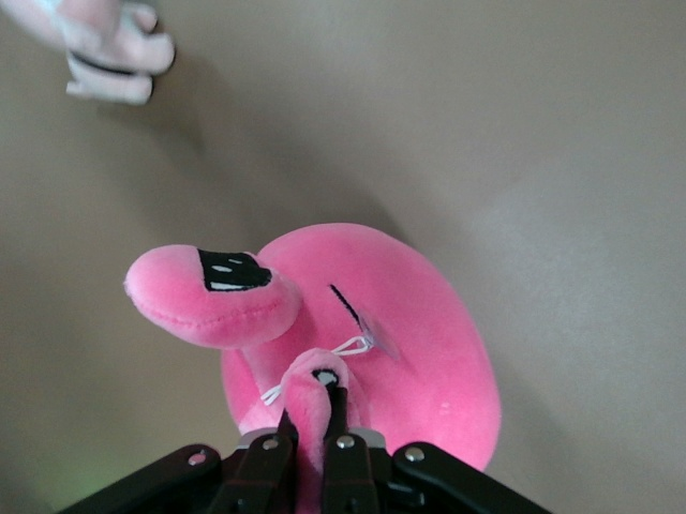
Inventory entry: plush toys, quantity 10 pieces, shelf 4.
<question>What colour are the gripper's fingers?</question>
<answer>Mostly black</answer>
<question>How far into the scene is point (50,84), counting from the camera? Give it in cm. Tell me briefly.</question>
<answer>The picture puts point (50,84) at a depth of 56.7 cm.</answer>
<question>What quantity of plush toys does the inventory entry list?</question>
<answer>The entry lists 10 pieces.</answer>
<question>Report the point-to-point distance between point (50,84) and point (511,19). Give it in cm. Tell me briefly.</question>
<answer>distance from point (50,84) to point (511,19) is roughly 59.3 cm</answer>
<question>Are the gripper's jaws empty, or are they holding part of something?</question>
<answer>The jaws are holding part of a pink plush toy.</answer>
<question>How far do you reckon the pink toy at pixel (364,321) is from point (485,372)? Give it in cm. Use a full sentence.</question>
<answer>The distance from the pink toy at pixel (364,321) to point (485,372) is 6.1 cm.</answer>
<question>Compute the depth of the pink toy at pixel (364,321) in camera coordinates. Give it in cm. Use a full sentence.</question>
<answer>The camera's distance to the pink toy at pixel (364,321) comes out to 18.8 cm.</answer>
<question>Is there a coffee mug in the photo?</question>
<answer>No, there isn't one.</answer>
